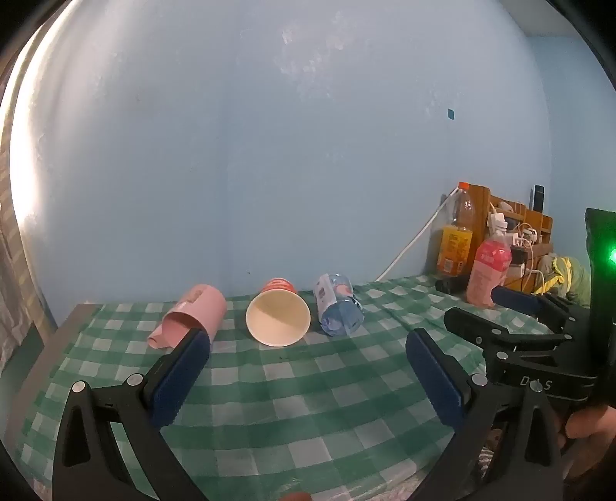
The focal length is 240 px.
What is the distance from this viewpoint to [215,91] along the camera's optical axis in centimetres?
31.7

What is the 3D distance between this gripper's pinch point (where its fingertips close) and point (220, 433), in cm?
16.9

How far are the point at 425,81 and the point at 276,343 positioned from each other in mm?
696

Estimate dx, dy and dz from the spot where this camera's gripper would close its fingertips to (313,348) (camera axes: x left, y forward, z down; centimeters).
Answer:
(-1.1, 19.5, 9.3)

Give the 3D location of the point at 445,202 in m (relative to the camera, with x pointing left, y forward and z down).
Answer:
(-0.386, 0.564, -0.160)

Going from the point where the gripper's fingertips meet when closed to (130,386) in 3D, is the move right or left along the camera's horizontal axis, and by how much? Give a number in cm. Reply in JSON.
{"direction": "left", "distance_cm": 6.3}

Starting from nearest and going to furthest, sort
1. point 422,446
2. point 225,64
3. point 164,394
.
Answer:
1. point 164,394
2. point 422,446
3. point 225,64

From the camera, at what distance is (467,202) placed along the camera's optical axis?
1.603 ft

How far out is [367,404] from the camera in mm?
228

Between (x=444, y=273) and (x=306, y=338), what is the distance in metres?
0.428

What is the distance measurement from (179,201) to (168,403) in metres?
0.381

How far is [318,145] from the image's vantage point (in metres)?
0.414

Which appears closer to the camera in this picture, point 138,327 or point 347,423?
point 347,423

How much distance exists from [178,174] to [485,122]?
0.928 m

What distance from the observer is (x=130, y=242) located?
351mm

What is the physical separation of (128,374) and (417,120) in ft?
2.456

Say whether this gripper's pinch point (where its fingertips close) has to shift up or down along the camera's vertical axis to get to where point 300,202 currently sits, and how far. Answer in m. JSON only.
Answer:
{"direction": "up", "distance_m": 0.143}

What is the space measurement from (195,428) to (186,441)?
2.0 centimetres

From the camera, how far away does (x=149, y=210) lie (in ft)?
1.144

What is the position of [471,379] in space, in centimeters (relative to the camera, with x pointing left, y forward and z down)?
(-5.8, 6.0, 4.3)

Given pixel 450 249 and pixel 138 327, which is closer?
pixel 138 327

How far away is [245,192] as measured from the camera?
401 mm

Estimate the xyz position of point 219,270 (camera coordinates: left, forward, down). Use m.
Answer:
(0.167, 0.430, 0.021)

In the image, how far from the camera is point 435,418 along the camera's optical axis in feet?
0.639

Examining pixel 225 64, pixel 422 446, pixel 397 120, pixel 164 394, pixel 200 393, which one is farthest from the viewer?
pixel 397 120

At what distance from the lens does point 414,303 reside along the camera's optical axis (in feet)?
1.478

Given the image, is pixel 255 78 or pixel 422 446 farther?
pixel 255 78
